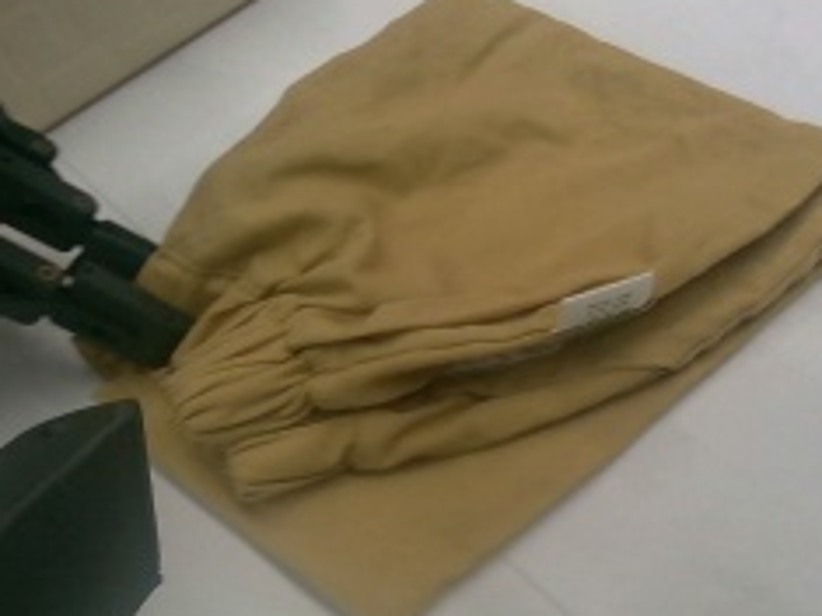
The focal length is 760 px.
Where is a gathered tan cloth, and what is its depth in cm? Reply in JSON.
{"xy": [505, 225], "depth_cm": 24.9}
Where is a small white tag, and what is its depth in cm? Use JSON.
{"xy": [620, 299], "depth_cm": 19.8}
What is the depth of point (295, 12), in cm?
36.1
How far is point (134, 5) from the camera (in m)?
0.33
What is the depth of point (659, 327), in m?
0.22
